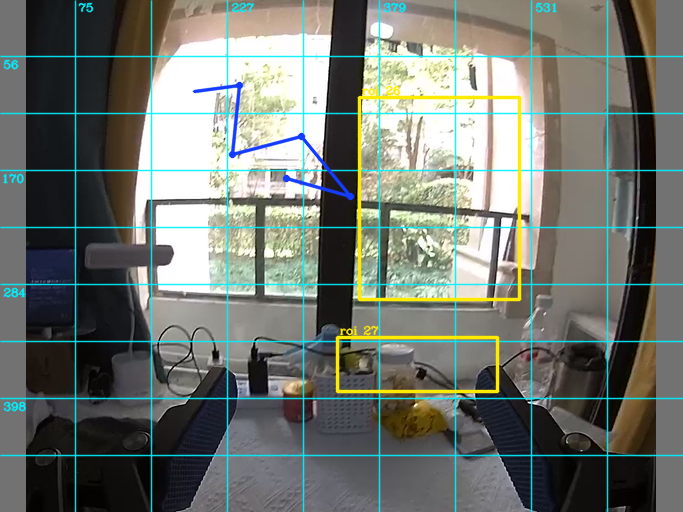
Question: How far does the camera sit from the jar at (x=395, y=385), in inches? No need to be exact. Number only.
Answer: 22

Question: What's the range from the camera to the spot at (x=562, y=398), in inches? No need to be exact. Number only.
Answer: 17

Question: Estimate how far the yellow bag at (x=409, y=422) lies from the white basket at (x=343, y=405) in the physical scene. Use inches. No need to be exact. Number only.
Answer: 4

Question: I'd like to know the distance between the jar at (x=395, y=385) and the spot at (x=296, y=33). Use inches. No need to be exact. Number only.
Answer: 30

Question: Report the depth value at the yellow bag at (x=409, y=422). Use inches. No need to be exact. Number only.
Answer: 20

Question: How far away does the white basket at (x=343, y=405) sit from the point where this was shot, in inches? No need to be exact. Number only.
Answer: 21

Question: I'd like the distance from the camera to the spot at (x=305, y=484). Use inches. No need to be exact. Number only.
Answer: 16

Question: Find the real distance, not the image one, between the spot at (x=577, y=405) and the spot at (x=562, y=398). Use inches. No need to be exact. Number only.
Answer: 1

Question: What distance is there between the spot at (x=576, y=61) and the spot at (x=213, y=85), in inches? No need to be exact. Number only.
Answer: 39

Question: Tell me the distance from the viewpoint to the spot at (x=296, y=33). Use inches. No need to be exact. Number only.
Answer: 27

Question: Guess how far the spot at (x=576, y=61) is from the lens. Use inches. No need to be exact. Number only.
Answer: 30

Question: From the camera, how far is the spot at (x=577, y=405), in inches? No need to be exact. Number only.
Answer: 17

